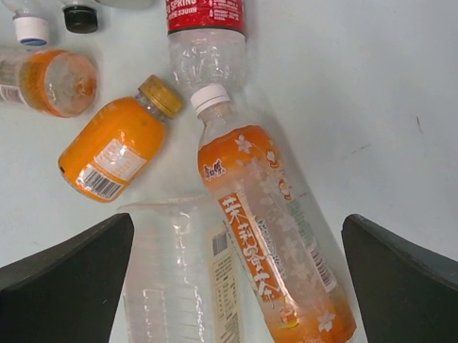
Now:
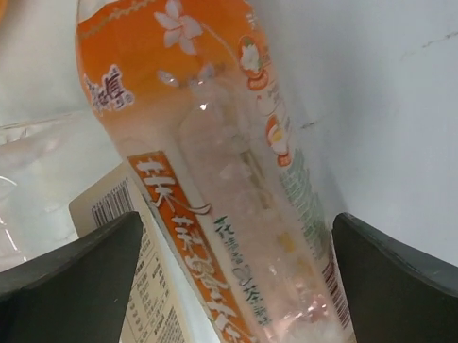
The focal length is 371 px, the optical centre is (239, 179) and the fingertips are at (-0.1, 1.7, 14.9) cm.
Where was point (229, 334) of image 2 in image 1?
[265, 295]
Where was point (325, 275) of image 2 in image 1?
[312, 254]
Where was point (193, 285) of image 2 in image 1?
[247, 271]
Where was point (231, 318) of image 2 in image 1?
[267, 280]
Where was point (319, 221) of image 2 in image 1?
[308, 231]
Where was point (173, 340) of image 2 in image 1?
[234, 331]
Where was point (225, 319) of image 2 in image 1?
[263, 284]
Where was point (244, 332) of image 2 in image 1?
[273, 287]
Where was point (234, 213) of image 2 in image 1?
[266, 219]
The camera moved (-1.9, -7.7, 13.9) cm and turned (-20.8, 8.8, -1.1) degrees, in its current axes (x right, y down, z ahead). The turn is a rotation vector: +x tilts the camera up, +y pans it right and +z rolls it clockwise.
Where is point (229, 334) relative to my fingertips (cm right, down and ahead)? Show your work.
Same point in image 1: (265, 295)
Lens distortion: small
Without the rotation = (265, 295) rotated by (20.8, -8.8, 1.1) degrees = (207, 156)
Parallax in y = 156 - 334 = -178 px
Pixels from centre = 156 - 179 = -23 px
Depth = (focal length × move down - pixels from centre × move ahead) / parallax = (371 × (-7.7) - (-23) × 13.9) / (-178) = (-2856.7 - (-319.7)) / (-178) = -2537 / (-178) = 14.3 cm
Right of the camera = (x - centre x) × depth / focal length = (229 - 239) × 14.3 / 371 = -0.4 cm
Down from the camera = (y - centre y) × depth / focal length = (334 - 179) × 14.3 / 371 = 6.0 cm
From the fingertips = (right, down, depth) - fingertips = (-0.4, 6.0, 14.3) - (-0.1, 1.7, 14.9) = (-0.3, 4.3, -0.6) cm
Between the fingers? no
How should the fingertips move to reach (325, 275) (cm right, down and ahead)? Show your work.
Same point in image 1: (312, 254)
Lens distortion: small
Without the rotation = (312, 254) rotated by (20.8, -8.8, 1.1) degrees = (253, 118)
Parallax in y = 118 - 275 = -157 px
Pixels from centre = 118 - 179 = -61 px
Depth = (focal length × move down - pixels from centre × move ahead) / parallax = (371 × (-7.7) - (-61) × 13.9) / (-157) = (-2856.7 - (-847.9)) / (-157) = -2008.8 / (-157) = 12.8 cm
Right of the camera = (x - centre x) × depth / focal length = (325 - 239) × 12.8 / 371 = 3.0 cm
Down from the camera = (y - centre y) × depth / focal length = (275 - 179) × 12.8 / 371 = 3.3 cm
From the fingertips = (right, down, depth) - fingertips = (3.0, 3.3, 12.8) - (-0.1, 1.7, 14.9) = (3.1, 1.6, -2.1) cm
Between the fingers? maybe
